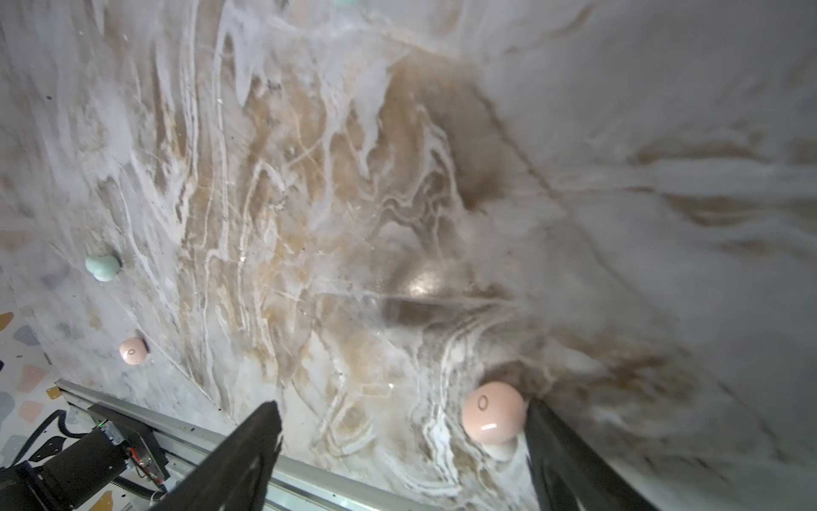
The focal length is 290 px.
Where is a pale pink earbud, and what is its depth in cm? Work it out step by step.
Position in the image: (495, 414)
Edges: (482, 446), (505, 383)
Apparent span = sqrt((505 - 482)^2 + (446 - 383)^2) = 67 px
Physical span ≈ 2.1 cm
Depth = focal length * physical span / apparent span = 290 * 2.1 / 67 = 9.1 cm
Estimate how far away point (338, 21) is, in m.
0.082
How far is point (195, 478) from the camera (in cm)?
6.3
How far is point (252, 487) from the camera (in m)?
0.080
